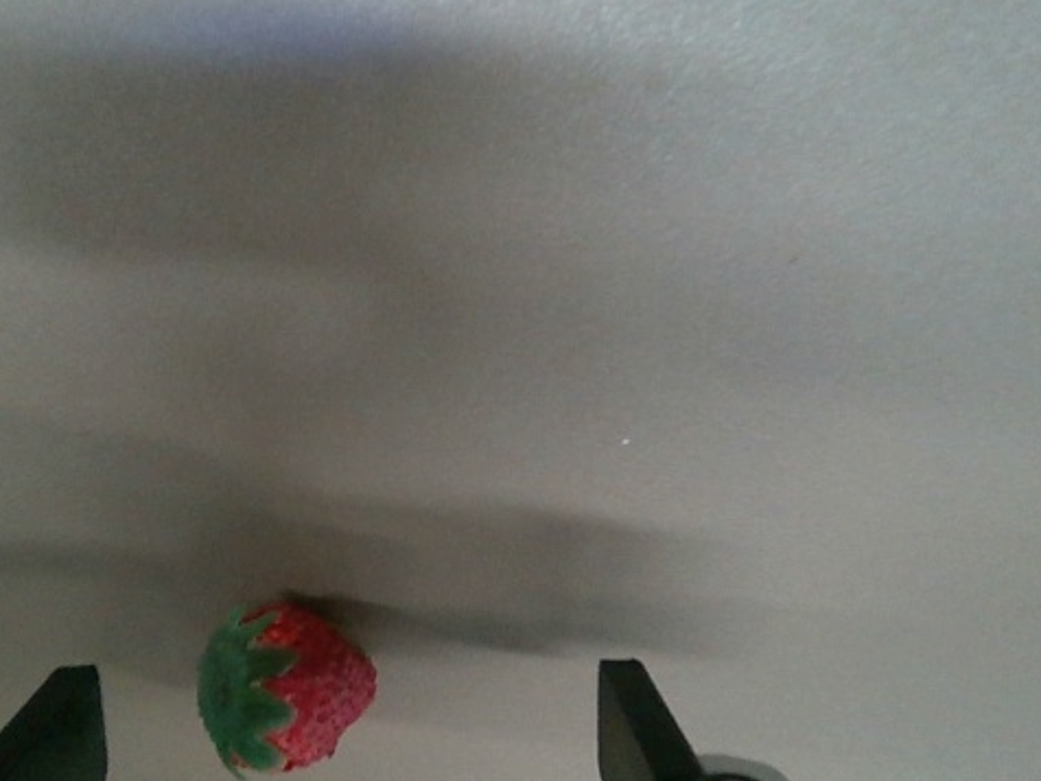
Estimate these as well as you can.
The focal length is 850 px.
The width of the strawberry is 3cm.
